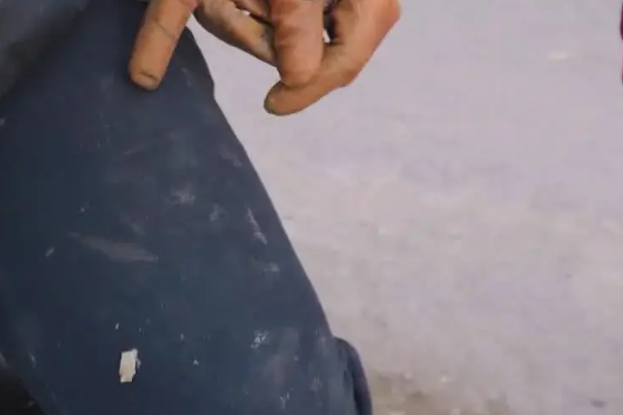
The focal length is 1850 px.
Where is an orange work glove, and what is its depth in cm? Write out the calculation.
Position in the image: (269, 26)
Endpoints: (146, 20), (391, 29)
Span in the image = √((391 - 146)² + (29 - 20)²) = 245 px
True span ≈ 11.8 cm
Distance = focal length · true span / span in the image = 1850 · 11.8 / 245 = 89.1 cm
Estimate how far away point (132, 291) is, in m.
0.82
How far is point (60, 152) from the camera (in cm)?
84.8
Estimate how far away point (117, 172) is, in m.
0.84
